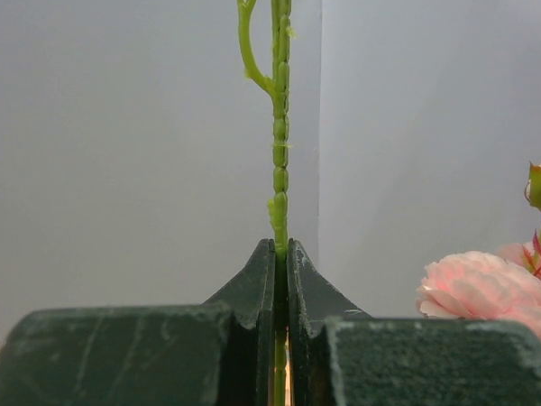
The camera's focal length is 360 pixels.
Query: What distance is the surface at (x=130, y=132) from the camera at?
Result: about 46.8cm
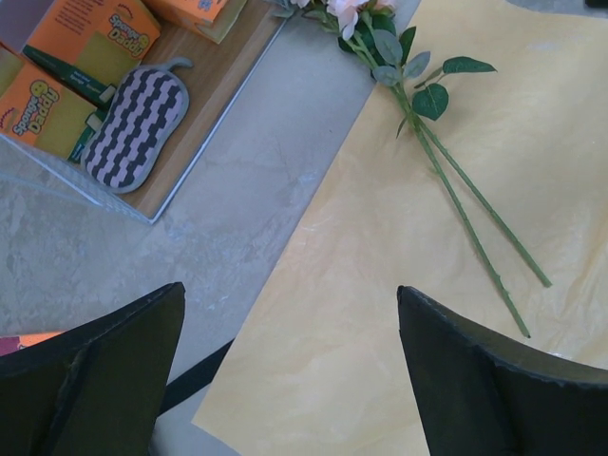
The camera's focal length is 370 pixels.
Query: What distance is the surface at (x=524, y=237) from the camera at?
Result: about 36.2cm
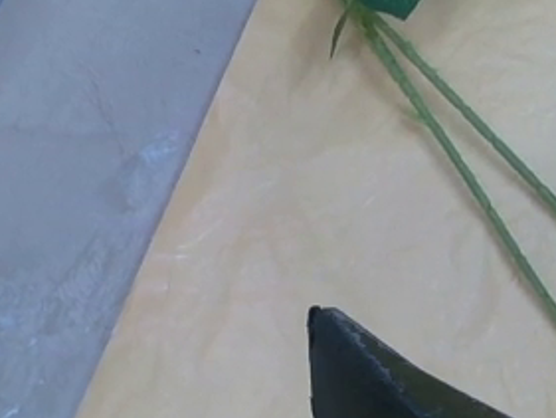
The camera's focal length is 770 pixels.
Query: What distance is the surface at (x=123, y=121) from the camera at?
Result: about 41.5cm
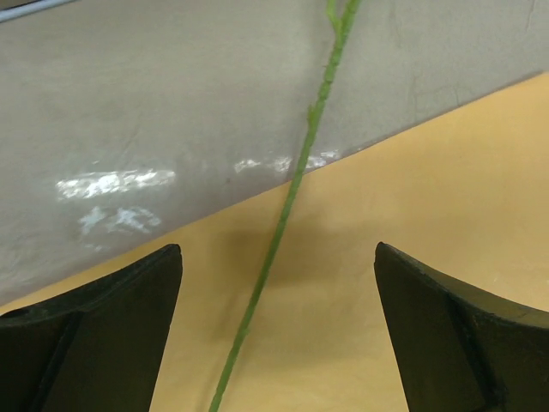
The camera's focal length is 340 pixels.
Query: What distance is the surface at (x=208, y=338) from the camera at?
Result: about 20.0cm
